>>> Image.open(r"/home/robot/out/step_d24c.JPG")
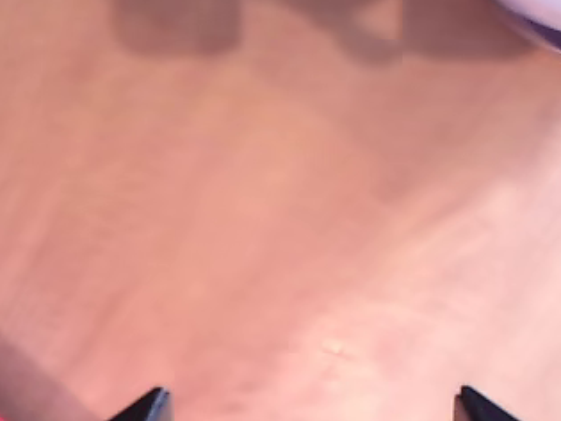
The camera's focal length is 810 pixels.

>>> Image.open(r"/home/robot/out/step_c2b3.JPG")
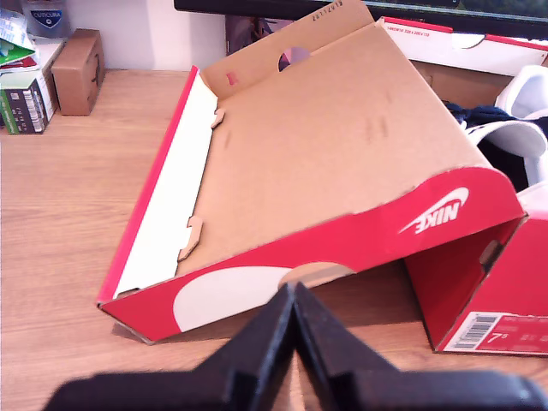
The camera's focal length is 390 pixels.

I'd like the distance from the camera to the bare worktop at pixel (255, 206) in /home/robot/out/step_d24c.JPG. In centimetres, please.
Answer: 27.9 centimetres
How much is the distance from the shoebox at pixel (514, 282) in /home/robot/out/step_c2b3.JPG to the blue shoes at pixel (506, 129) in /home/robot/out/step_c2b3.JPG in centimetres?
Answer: 13.8 centimetres
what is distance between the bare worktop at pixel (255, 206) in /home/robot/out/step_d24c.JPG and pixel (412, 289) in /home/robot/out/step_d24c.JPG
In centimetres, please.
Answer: 6.2 centimetres
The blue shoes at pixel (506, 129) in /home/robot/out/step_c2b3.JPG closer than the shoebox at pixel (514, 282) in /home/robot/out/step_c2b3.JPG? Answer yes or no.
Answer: no
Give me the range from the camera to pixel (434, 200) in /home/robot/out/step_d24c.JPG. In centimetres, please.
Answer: 27.3 centimetres
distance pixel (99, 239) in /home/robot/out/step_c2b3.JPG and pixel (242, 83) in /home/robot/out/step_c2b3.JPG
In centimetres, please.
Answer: 24.6 centimetres
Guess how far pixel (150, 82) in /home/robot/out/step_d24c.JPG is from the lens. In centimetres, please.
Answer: 27.5 centimetres
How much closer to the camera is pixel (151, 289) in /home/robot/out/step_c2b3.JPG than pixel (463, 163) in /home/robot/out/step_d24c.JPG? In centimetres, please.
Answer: 7.9 centimetres
